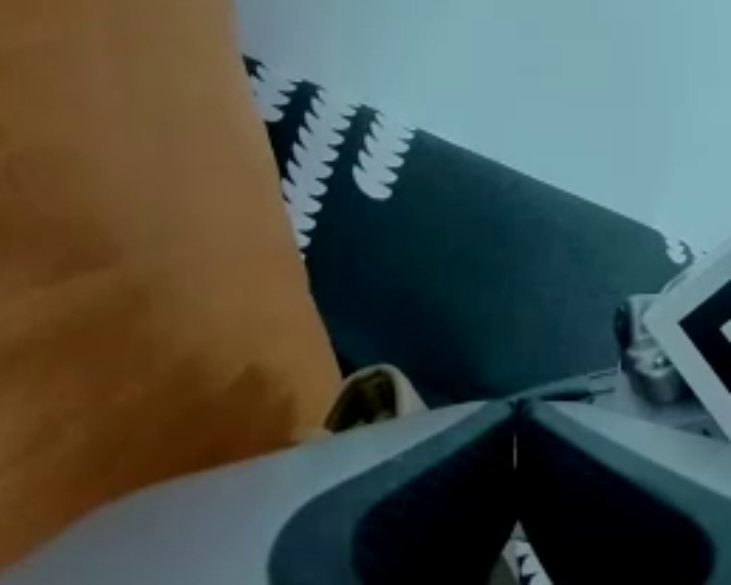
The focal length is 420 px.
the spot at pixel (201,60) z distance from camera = 276 millimetres.
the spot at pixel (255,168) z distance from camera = 328 millimetres.
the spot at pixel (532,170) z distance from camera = 509 millimetres.
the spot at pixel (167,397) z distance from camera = 241 millimetres.
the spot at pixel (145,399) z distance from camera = 228 millimetres.
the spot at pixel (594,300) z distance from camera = 528 millimetres.
